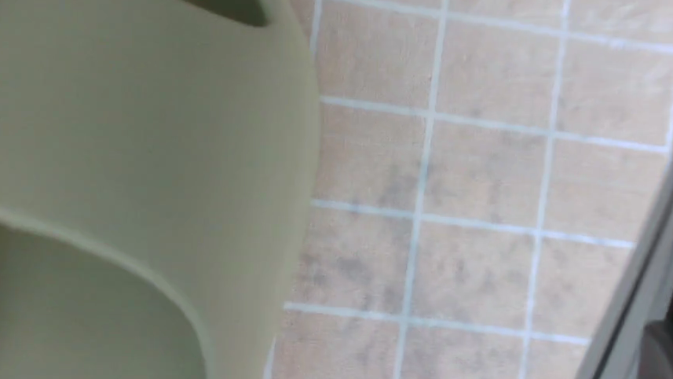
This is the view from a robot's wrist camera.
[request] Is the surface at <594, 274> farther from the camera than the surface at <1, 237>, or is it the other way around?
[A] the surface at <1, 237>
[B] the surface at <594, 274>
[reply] B
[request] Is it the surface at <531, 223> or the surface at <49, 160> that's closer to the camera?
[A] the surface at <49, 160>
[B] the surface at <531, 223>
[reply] A
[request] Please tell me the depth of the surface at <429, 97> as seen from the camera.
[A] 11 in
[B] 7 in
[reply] A
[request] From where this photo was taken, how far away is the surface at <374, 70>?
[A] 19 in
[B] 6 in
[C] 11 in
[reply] C
